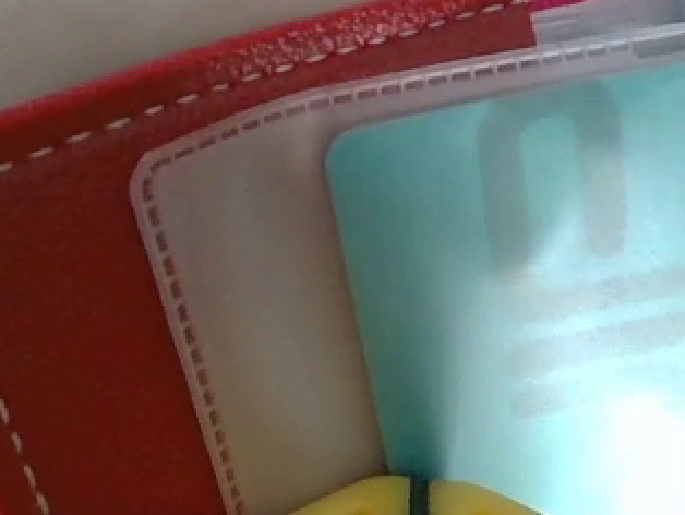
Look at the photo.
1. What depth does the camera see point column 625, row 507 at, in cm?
9.7 centimetres
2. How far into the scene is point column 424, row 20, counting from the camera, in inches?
2.9 inches
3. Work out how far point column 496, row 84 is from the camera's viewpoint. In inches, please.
3.0 inches
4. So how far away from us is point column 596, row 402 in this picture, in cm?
9.1 centimetres
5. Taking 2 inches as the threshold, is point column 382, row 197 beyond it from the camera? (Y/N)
Y
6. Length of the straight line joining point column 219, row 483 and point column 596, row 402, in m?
0.040 metres
